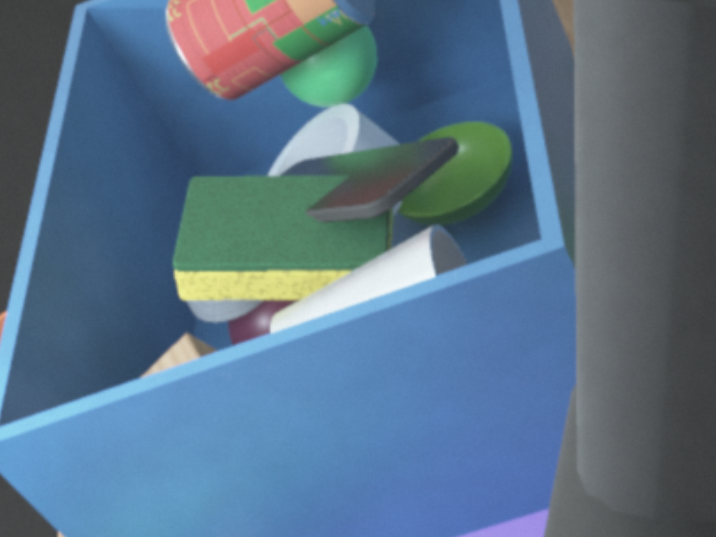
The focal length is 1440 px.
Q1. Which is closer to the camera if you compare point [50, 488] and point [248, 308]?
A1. point [50, 488]

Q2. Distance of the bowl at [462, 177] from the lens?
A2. 38 inches

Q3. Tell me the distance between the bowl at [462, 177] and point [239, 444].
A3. 13 inches

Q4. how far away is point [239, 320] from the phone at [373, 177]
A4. 6 inches

